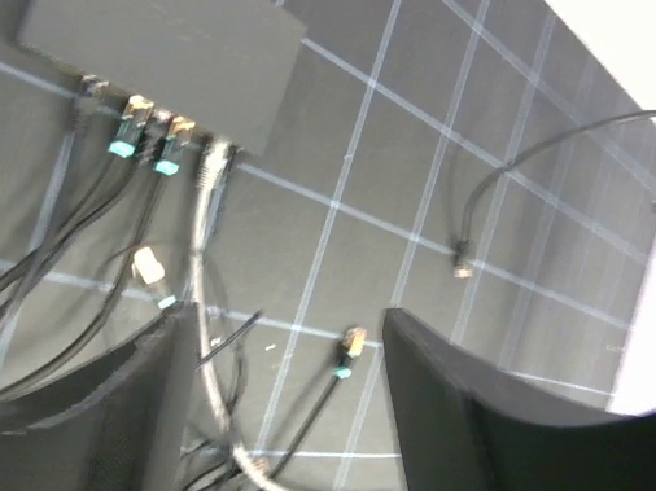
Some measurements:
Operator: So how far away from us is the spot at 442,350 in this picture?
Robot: 10.4 centimeters or so.
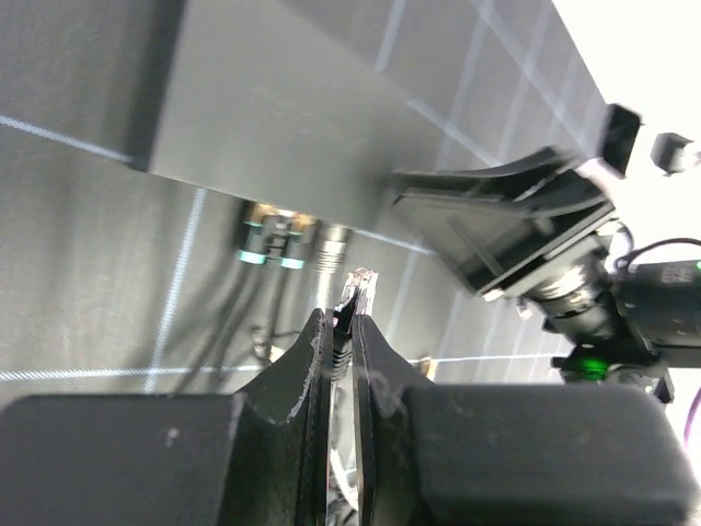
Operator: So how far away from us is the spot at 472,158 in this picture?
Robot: 41.7 centimeters or so.
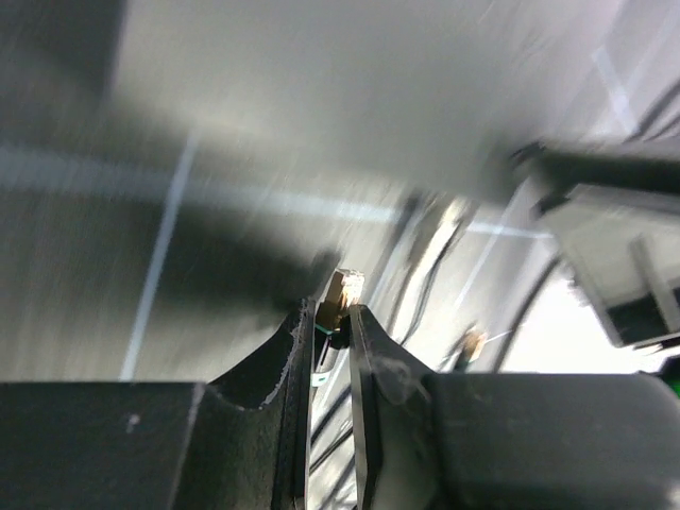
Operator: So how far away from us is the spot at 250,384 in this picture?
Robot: 7.5 centimeters or so.
